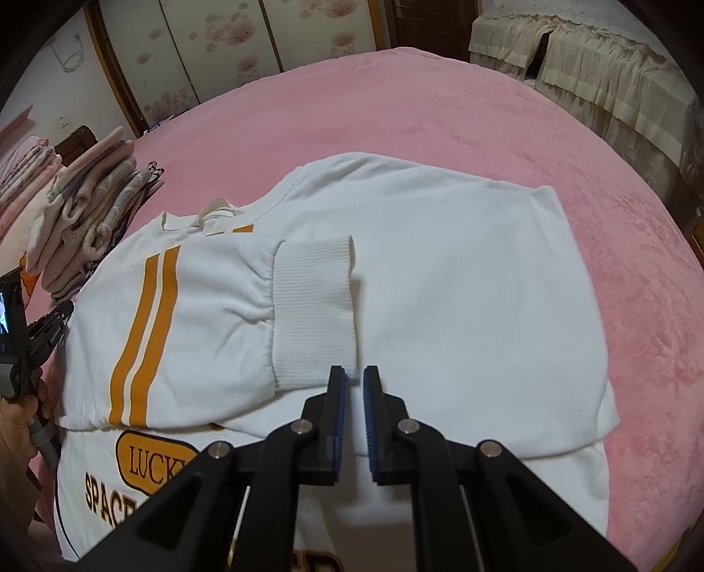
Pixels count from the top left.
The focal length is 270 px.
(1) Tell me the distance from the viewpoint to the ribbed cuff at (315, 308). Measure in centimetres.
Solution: 13.6 cm.
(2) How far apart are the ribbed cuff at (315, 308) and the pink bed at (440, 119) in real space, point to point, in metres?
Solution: 0.282 m.
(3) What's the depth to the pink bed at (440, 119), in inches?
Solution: 10.0 in.
